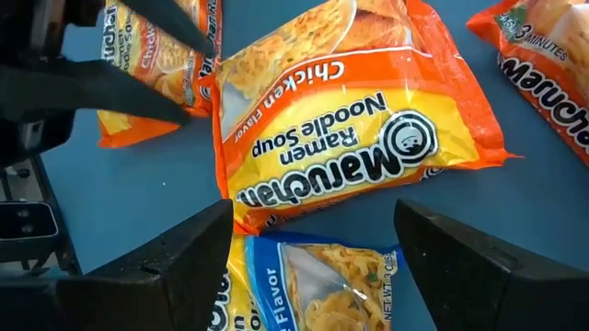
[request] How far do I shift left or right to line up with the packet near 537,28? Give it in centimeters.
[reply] Right by 8 centimeters.
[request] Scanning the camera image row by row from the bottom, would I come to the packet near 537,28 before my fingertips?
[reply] No.
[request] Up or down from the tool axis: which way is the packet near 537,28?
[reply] Up.
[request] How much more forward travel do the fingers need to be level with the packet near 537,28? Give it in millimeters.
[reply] ~27 millimeters.
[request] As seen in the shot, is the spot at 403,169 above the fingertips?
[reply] Yes.
